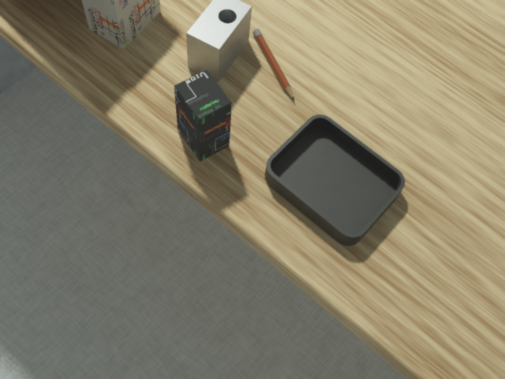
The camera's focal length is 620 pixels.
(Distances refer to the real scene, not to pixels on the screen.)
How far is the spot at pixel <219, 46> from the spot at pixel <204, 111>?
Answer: approx. 115 mm
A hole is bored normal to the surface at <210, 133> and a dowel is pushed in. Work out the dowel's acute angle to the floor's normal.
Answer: approx. 90°
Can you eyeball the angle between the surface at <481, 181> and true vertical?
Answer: approx. 90°
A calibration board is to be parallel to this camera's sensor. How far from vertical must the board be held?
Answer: approx. 64°
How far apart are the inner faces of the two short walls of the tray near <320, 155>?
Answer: approx. 130 mm
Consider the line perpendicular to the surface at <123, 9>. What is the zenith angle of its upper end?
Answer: approx. 90°
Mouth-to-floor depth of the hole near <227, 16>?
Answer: approx. 19 mm
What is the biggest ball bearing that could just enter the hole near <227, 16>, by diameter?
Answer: approx. 23 mm
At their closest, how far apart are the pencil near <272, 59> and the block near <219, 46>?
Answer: approx. 9 mm
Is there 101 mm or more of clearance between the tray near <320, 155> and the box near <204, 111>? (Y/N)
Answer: N
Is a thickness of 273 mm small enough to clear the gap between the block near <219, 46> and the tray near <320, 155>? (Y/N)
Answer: N
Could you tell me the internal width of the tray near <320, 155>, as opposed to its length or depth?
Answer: approx. 99 mm
